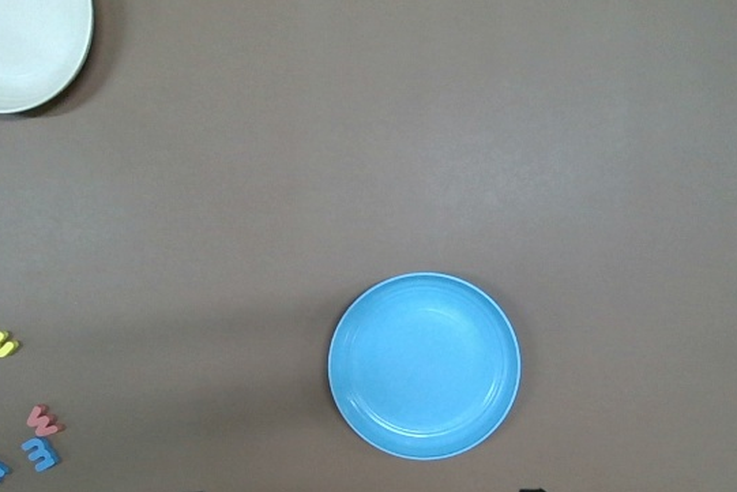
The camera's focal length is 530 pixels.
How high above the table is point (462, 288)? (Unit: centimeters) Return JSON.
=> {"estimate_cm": 1.6}
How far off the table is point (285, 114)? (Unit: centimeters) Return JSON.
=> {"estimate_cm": 0.0}
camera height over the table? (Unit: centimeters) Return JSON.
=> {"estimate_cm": 55.4}
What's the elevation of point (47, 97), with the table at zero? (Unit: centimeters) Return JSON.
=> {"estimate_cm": 2.3}
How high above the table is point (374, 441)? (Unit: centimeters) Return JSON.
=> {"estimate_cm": 2.2}
